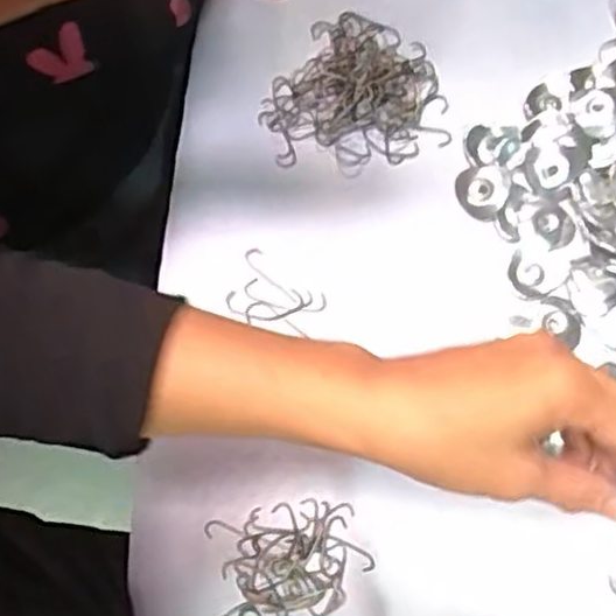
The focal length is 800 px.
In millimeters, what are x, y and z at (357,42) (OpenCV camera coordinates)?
(34, -181, 561)

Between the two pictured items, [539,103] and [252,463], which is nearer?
[252,463]

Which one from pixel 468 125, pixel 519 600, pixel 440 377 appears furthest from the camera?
pixel 468 125

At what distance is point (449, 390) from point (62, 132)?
344mm

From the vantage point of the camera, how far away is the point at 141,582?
0.43m

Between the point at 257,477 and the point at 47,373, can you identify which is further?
the point at 257,477

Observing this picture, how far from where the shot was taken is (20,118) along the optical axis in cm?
51.3

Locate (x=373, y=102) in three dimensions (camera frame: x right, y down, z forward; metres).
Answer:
(0.044, -0.136, 0.540)

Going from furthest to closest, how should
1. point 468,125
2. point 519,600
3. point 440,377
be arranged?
point 468,125 > point 519,600 > point 440,377

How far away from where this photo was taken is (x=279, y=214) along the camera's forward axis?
519 mm

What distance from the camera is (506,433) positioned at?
292 millimetres

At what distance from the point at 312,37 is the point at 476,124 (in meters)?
0.13

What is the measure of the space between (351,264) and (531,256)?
0.372ft

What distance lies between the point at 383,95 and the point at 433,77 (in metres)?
0.04

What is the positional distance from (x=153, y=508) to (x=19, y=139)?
0.824 ft

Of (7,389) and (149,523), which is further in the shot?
(149,523)

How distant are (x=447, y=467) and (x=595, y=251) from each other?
0.25 metres

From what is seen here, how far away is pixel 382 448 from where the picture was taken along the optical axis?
299mm

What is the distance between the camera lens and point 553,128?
1.731ft

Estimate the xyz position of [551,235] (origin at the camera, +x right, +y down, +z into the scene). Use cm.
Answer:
(15.4, -4.6, 50.7)

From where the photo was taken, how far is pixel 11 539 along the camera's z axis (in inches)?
15.39

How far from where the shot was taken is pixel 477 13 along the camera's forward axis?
22.71 inches

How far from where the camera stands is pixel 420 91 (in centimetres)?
54.7
